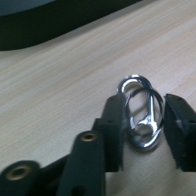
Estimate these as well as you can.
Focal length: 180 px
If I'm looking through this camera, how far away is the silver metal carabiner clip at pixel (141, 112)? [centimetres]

9.8 centimetres

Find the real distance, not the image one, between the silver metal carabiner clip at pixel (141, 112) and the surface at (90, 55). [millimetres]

67 millimetres

